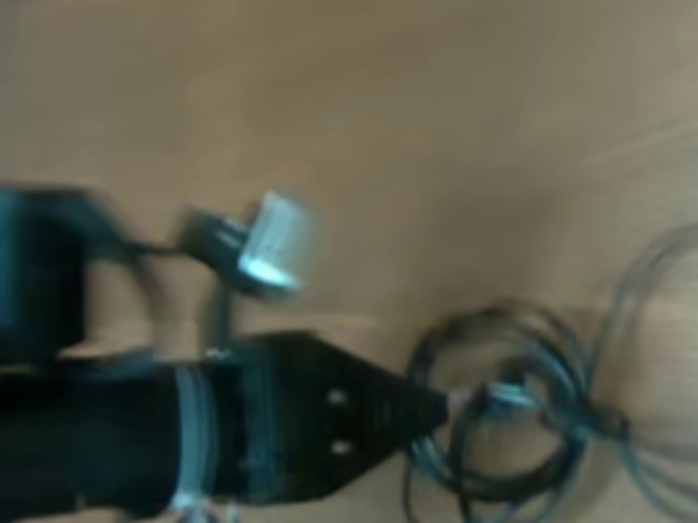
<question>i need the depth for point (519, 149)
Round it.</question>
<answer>about 0.56 m</answer>
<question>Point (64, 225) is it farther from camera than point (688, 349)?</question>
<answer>no</answer>
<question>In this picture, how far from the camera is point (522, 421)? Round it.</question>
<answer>about 0.54 m</answer>
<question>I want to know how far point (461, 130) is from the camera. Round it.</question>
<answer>about 0.59 m</answer>
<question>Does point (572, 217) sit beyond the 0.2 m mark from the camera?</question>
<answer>yes</answer>
